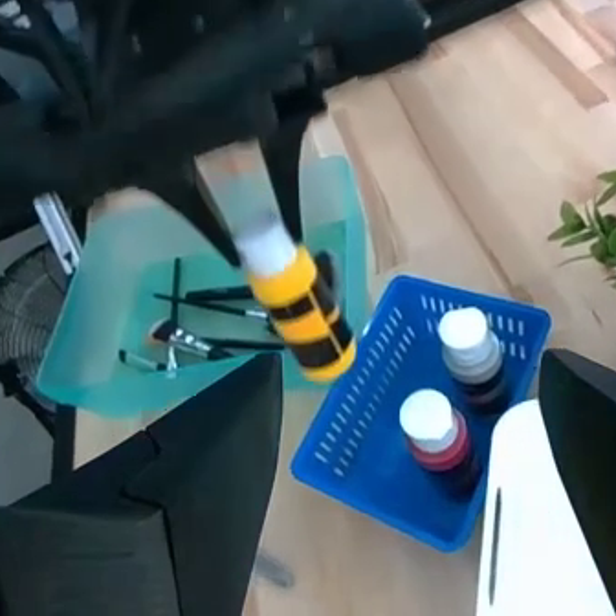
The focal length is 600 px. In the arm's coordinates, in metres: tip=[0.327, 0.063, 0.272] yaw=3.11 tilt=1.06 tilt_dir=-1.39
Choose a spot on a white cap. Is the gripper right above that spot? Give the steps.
White cap: at (428, 411)
Where the gripper would land: below the picture
Error right in the picture ≈ -0.048 m
Error up in the picture ≈ 0.085 m
Picture right, in the arm's axes = (cos(yaw), sin(yaw)) = (cos(3.11), sin(3.11)) = (-1.000, 0.032)
Picture up, in the arm's axes = (-sin(yaw), cos(yaw)) = (-0.032, -1.000)
Move = error right · picture right + error up · picture up = -0.048 · (-1.000, 0.032) + 0.085 · (-0.032, -1.000) = (0.045, -0.087) m
Goal = tip + move = (0.327, 0.063) + (0.045, -0.087) = (0.372, -0.024) m
Length of the move = √(0.045² + (-0.087)²) = 0.098 m
Lined up (within 0.02 m)? 0.098 ≥ 0.02, so no
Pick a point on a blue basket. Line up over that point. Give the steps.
Blue basket: at (354, 462)
Where the gripper would land: below the picture
Error right in the picture ≈ -0.125 m
Error up in the picture ≈ 0.101 m
Picture right, in the arm's axes = (cos(yaw), sin(yaw)) = (cos(3.11), sin(3.11)) = (-1.000, 0.032)
Picture up, in the arm's axes = (-sin(yaw), cos(yaw)) = (-0.032, -1.000)
Move = error right · picture right + error up · picture up = -0.125 · (-1.000, 0.032) + 0.101 · (-0.032, -1.000) = (0.122, -0.105) m
Goal = tip + move = (0.327, 0.063) + (0.122, -0.105) = (0.449, -0.042) m
Length of the move = √(0.122² + (-0.105)²) = 0.161 m
Lined up before moving (within 0.02 m)? 0.161 ≥ 0.02, so no
